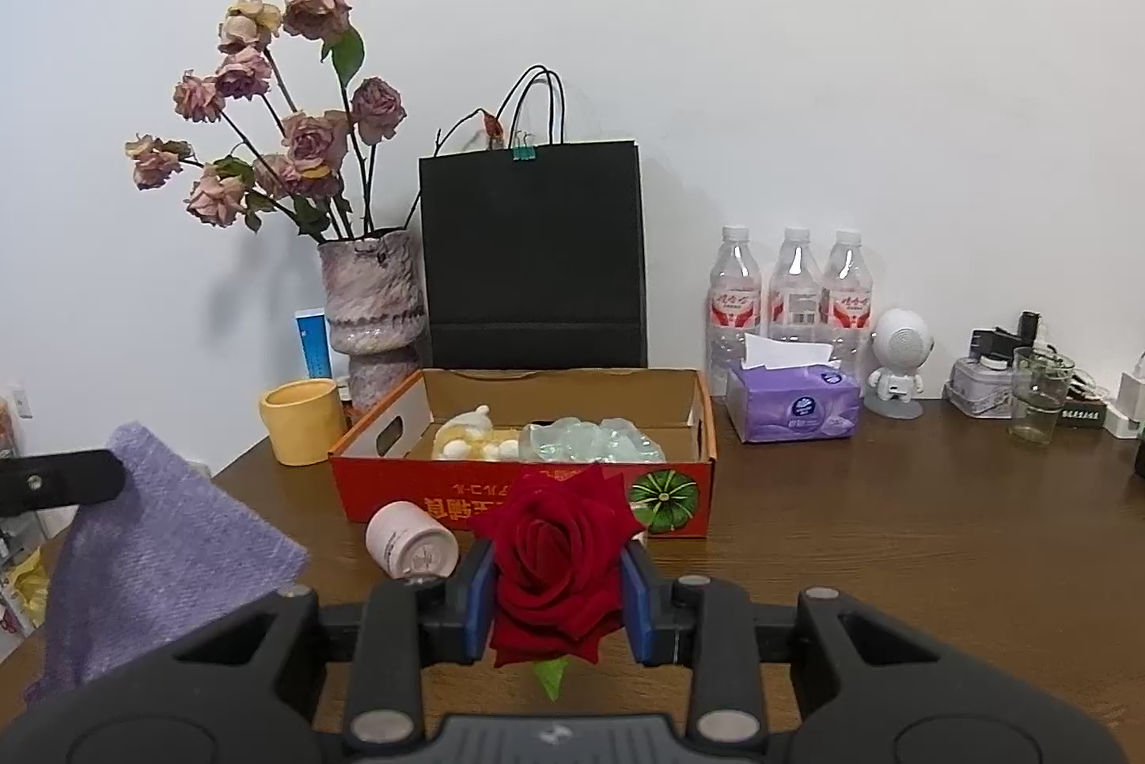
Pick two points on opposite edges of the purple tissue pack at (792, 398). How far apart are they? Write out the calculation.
Actual size ≈ 7.9 cm
Opposite edges: (792, 367), (794, 440)
Size in pixels = √((794 - 792)² + (440 - 367)²) = 73 px
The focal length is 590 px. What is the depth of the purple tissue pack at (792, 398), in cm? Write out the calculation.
Depth = focal length × actual size / size in pixels = 590 × 7.9 / 73 = 63.8 cm
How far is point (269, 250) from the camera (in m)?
0.822
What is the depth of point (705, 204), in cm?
68.5
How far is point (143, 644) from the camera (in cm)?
17.1
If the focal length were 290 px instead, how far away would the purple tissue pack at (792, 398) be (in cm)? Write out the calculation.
Depth = focal length × actual size / size in pixels = 290 × 7.9 / 73 = 31.4 cm
